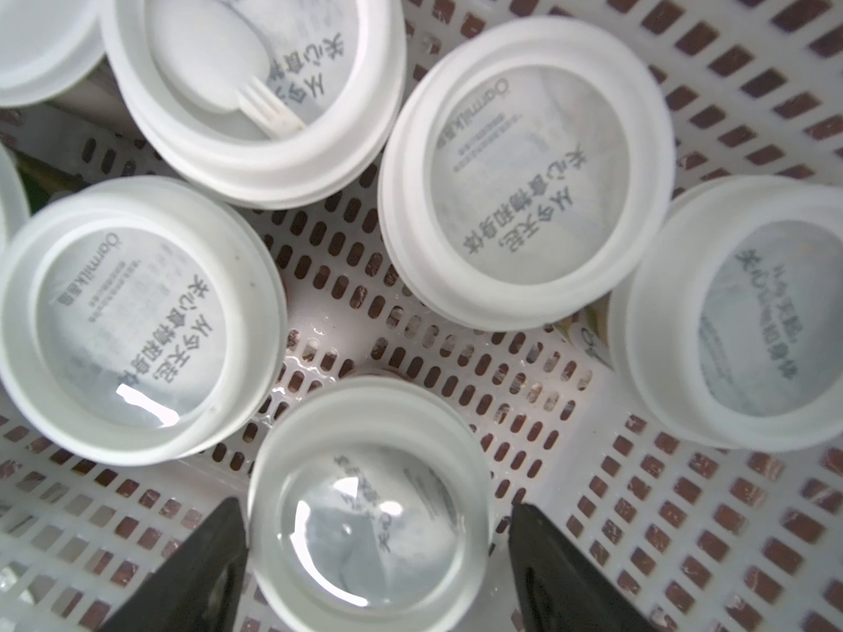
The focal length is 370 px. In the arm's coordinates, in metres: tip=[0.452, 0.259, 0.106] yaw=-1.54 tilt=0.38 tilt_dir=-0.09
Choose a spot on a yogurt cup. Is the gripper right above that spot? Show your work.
Yogurt cup: pixel (137, 315)
Going straight down, the gripper lands at: (378, 520)
Offset right in the picture ~ -0.067 m
Offset up in the picture ~ 0.049 m
Picture right, in the arm's axes = (cos(yaw), sin(yaw)) = (cos(-1.54), sin(-1.54)) = (0.031, -1.000)
Picture up, in the arm's axes = (-sin(yaw), cos(yaw)) = (1.000, 0.031)
Move = offset right * picture right + offset up * picture up = -0.067 * (0.031, -1.000) + 0.049 * (1.000, 0.031) = (0.047, 0.069) m
Target = tip + move = (0.452, 0.259) + (0.047, 0.069) = (0.499, 0.328) m
Distance to move = sqrt(0.047**2 + 0.069**2) = 0.083 m
Lined up (within 0.02 m)? 0.083 >= 0.02, so no
